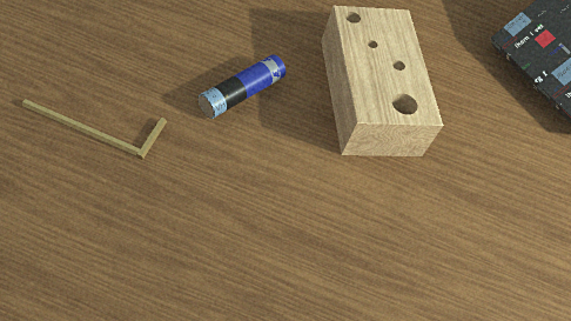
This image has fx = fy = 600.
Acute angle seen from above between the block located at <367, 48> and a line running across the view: 84°
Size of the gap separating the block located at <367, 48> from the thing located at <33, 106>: 11.7 cm
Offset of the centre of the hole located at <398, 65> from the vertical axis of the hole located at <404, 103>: 3.3 cm
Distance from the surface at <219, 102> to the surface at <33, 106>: 11.9 cm
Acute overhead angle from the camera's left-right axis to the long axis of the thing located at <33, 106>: 21°
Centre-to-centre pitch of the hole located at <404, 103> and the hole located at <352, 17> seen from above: 8.0 cm
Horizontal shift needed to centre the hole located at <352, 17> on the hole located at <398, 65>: 5.0 cm
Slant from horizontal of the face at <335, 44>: 88°
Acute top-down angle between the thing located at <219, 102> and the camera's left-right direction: 42°
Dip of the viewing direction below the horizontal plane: 56°
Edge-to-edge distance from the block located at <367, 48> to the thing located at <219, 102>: 3.4 cm
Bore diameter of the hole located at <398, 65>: 0.9 cm
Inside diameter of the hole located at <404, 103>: 1.7 cm
